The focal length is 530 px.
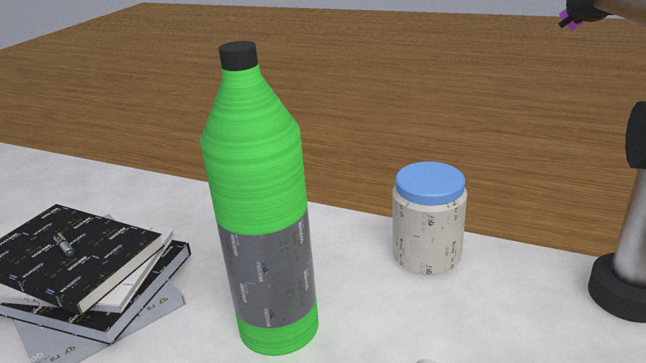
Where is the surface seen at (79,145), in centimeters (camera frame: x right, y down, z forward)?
(-125.5, -18.4, 271.5)

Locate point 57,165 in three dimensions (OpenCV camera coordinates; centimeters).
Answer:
(-48.3, -2.9, 95.7)

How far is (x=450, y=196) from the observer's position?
0.580 metres

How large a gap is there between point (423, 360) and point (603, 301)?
0.715 ft

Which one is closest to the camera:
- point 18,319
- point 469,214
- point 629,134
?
point 629,134

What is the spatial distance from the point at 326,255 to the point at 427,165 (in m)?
0.174

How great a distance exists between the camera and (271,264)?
48.3 cm

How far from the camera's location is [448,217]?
1.929ft

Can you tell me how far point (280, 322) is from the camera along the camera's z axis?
52.1 centimetres

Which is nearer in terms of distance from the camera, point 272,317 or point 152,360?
point 272,317

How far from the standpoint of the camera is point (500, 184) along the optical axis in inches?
83.71

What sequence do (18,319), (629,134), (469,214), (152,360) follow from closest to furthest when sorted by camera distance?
(629,134), (152,360), (18,319), (469,214)

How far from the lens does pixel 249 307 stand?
1.690ft

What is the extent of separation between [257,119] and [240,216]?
0.088m

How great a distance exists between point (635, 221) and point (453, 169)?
0.192 m

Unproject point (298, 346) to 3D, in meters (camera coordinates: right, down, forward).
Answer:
(-0.026, 0.171, 0.546)

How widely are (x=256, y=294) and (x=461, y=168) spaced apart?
188.2cm

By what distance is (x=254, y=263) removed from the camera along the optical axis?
482 millimetres

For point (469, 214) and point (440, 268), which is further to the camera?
point (469, 214)

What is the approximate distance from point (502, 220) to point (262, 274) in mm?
1589

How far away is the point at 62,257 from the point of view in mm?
608

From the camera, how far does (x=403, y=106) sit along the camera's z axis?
2870 millimetres

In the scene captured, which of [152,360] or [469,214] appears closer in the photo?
[152,360]
